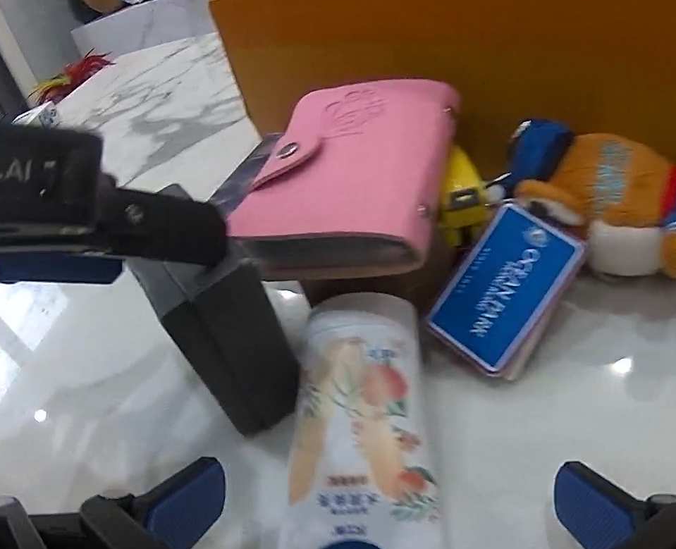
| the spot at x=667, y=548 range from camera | 6.1 centimeters |
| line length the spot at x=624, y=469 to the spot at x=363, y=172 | 13.8 centimeters |
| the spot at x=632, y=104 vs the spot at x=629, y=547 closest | the spot at x=629, y=547 |
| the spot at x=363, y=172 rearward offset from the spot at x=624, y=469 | 3.9 centimeters |
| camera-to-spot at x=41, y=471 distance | 21.5 centimeters |
